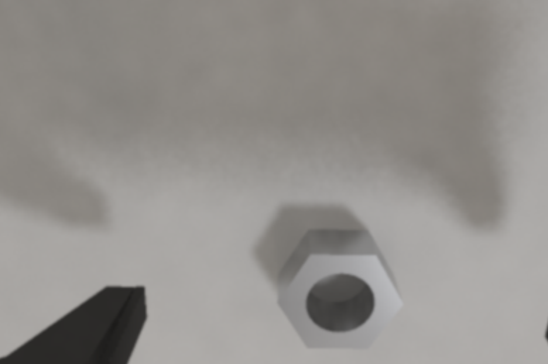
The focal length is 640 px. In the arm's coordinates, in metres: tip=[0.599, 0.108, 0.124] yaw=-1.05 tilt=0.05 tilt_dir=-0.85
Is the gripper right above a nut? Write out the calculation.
Nut: pixel (345, 315)
Where the gripper would land: (336, 256)
Gap right in the image ≈ 0.002 m
Gap up in the image ≈ -0.013 m
Image right, in the arm's axes = (cos(yaw), sin(yaw)) = (cos(-1.05), sin(-1.05)) = (0.498, -0.867)
Image up, in the arm's axes = (-sin(yaw), cos(yaw)) = (0.867, 0.498)
Move = gap right × image right + gap up × image up = 0.002 × (0.498, -0.867) + (-0.013) × (0.867, 0.498) = (-0.010, -0.008) m
New position = tip + move = (0.599, 0.108) + (-0.010, -0.008) = (0.589, 0.100) m
Distance to move = √((-0.010)² + (-0.008)²) = 0.013 m
Lined up (within 0.02 m)? 0.013 < 0.02, so yes
